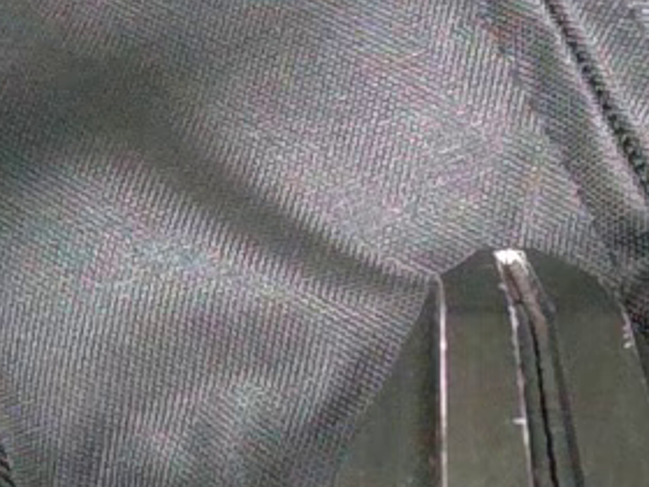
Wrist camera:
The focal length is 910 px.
Give me the depth of pixel (x=409, y=59). (Unit: inches) Use a full sentence.
Answer:
From the viewpoint of this photo, pixel (x=409, y=59) is 4.3 inches away.
Quick one: depth of pixel (x=374, y=98) in inches? Use a full sentence.
Answer:
As far as I can tell, pixel (x=374, y=98) is 4.3 inches from the camera.
2 inches: is pixel (x=75, y=186) farther than that from the camera?
Answer:
Yes
What's the depth of pixel (x=330, y=38) in this frame in inches? Use a full sentence.
Answer:
From the viewpoint of this photo, pixel (x=330, y=38) is 4.4 inches away.
depth from camera for pixel (x=207, y=430)
(Unit: inches) Use a full sentence.
Answer:
Relative to the camera, pixel (x=207, y=430) sits at a depth of 4.2 inches.
distance camera pixel (x=388, y=38)
(Unit: inches) Tell me briefly.
Answer:
Looking through the camera, pixel (x=388, y=38) is about 4.3 inches away.
Give me the depth of pixel (x=205, y=358). (Unit: inches) Tell me briefly.
Answer:
Pixel (x=205, y=358) sits 4.3 inches from the camera.
